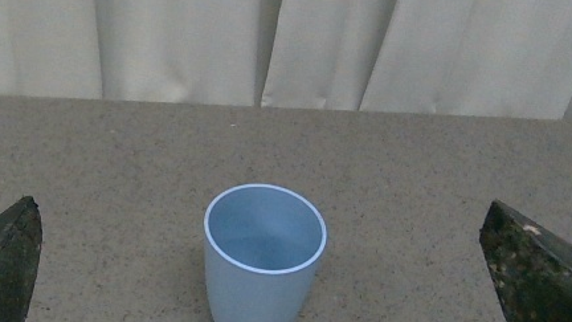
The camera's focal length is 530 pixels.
| finger alignment to the blue cup | 31 mm to the right / 199 mm down |
| the blue cup approach depth from the gripper tips | 219 mm |
